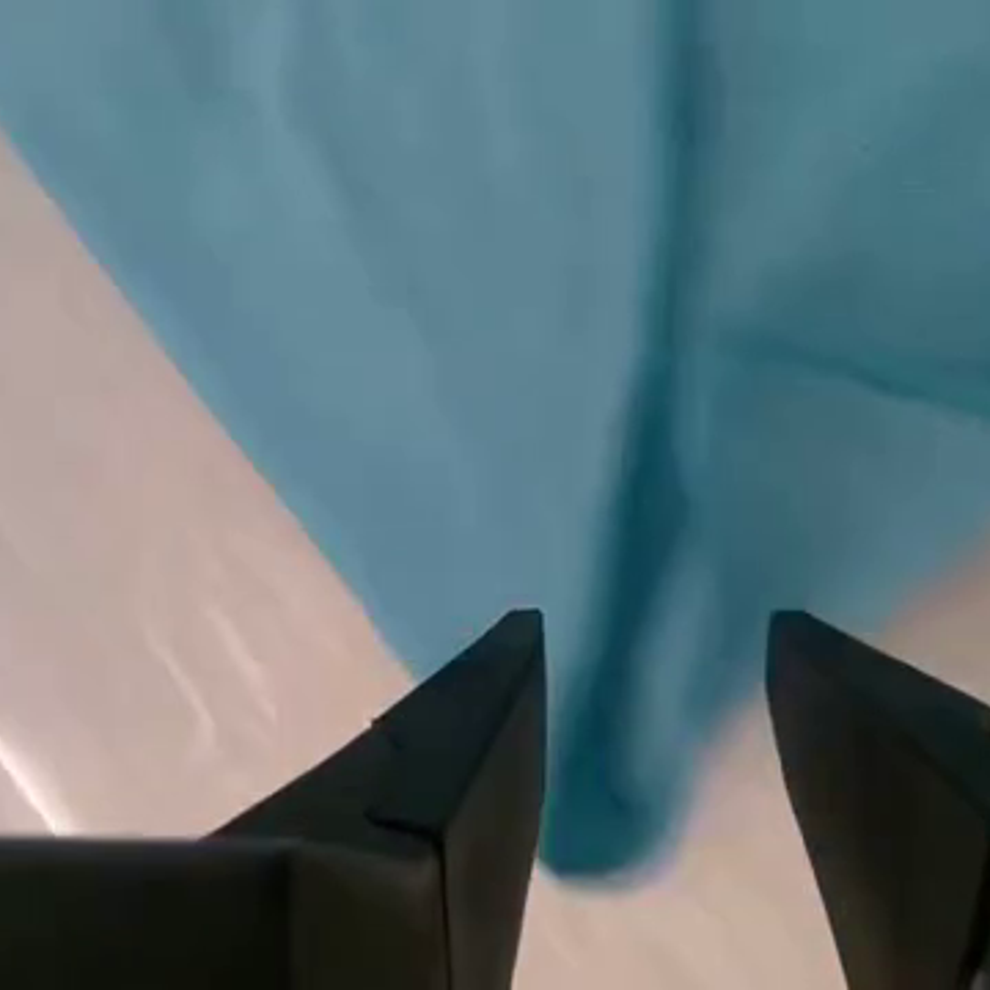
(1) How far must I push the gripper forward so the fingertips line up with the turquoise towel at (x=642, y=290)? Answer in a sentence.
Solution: Projected onto the approach axis, the distance from the fingertips to the turquoise towel at (x=642, y=290) comes to 83 millimeters.
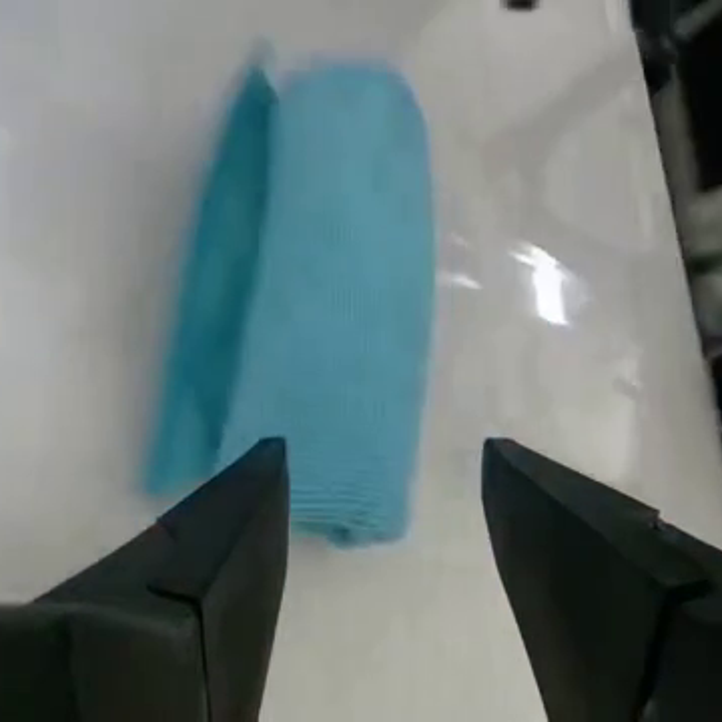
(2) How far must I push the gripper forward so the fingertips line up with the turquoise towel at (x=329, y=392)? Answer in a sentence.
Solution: Projected onto the approach axis, the distance from the fingertips to the turquoise towel at (x=329, y=392) comes to 62 millimeters.
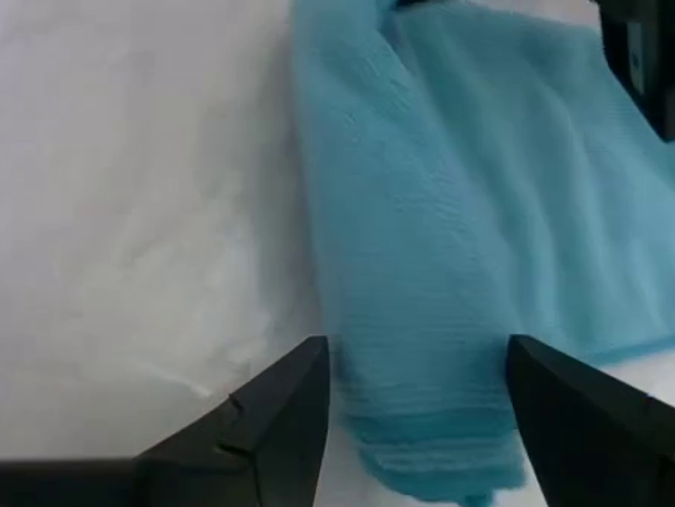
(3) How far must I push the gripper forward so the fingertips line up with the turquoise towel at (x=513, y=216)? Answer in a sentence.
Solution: Projected onto the approach axis, the distance from the fingertips to the turquoise towel at (x=513, y=216) comes to 78 millimeters.
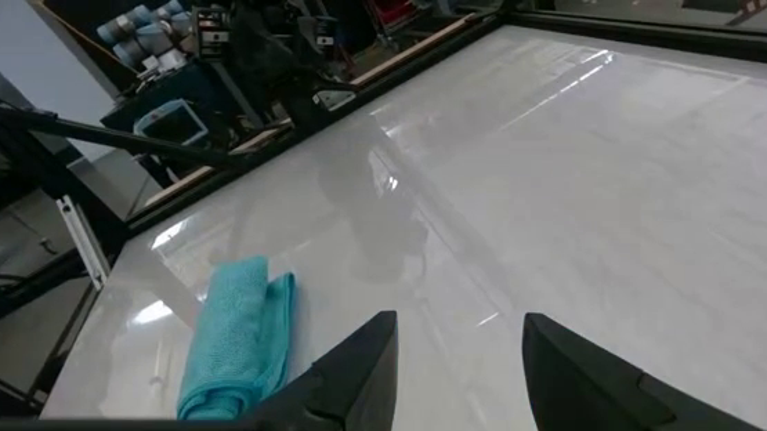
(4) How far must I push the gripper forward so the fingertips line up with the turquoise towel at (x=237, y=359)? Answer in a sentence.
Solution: Projected onto the approach axis, the distance from the fingertips to the turquoise towel at (x=237, y=359) comes to 170 millimeters.
